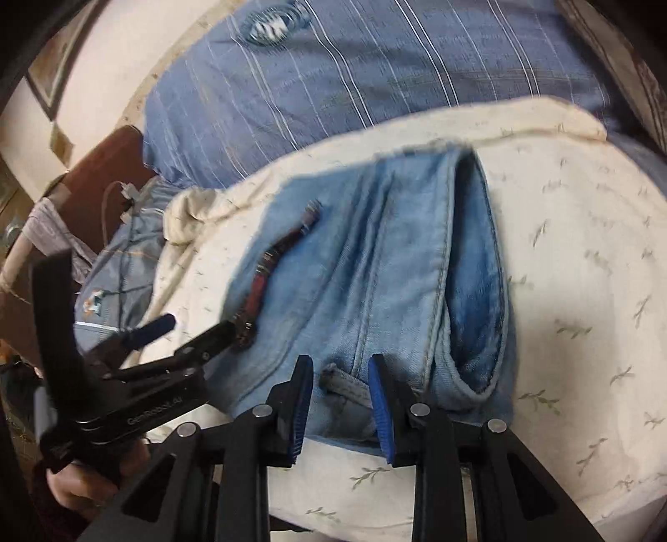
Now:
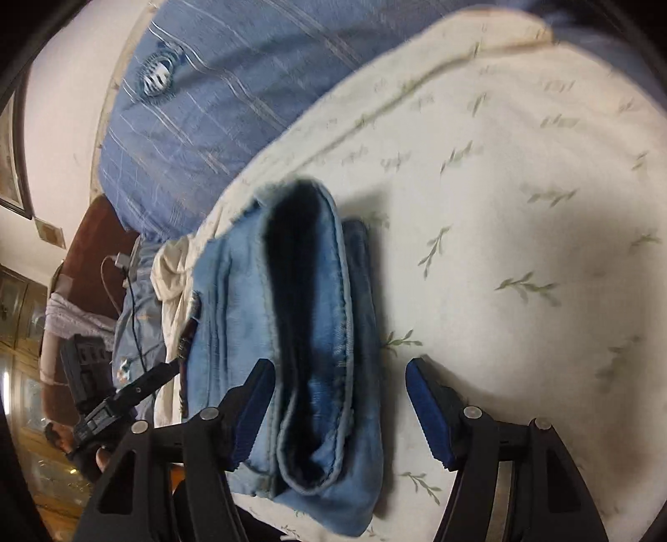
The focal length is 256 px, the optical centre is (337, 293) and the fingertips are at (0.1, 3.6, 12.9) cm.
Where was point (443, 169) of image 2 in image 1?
[544, 189]
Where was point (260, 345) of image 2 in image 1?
[430, 251]
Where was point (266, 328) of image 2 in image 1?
[441, 236]
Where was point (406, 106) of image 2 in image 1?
[506, 146]
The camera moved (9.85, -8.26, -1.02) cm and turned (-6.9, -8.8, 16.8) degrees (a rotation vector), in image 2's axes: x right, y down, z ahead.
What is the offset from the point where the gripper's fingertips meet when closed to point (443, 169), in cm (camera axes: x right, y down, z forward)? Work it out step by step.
In image 1: (544, 189)
Lens distortion: too large to triangulate
Depth: about 12.1 cm
Right of the camera: about 5.9 cm
Down from the camera: about -6.9 cm
From the fingertips = (right, down, depth) - fingertips = (5.9, -6.9, 12.1) - (0.1, 3.6, 12.9) = (5.8, -10.5, -0.8) cm
Between the fingers? no
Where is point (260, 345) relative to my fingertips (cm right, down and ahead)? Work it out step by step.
In image 1: (430, 251)
Lens distortion: small
Corrected for the turn = (430, 251) rotated by (6.9, 8.8, -16.8) degrees = (458, 181)
Disparity in x = 458 - 260 = 198 px
Pixels from centre = 458 - 337 = 121 px
Depth = (focal length * move right - pixels from centre * move ahead) / disparity = (256 * 9.85 - 121 * (-1.02)) / 198 = (2521.6 - (-123.42)) / 198 = 2645.02 / 198 = 13.4 cm
Right of the camera: about -4.2 cm
Down from the camera: about 2.8 cm
From the fingertips = (right, down, depth) - fingertips = (-4.2, 2.8, 13.4) - (0.1, 3.6, 12.9) = (-4.3, -0.8, 0.5) cm
Between the fingers? maybe
